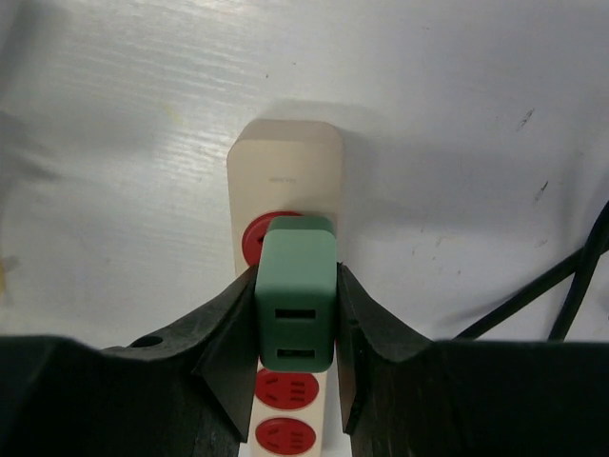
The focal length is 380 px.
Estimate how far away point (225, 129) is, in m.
0.17
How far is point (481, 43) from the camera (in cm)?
14.6
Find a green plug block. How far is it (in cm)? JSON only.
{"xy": [295, 294], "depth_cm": 11.6}
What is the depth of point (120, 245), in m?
0.20
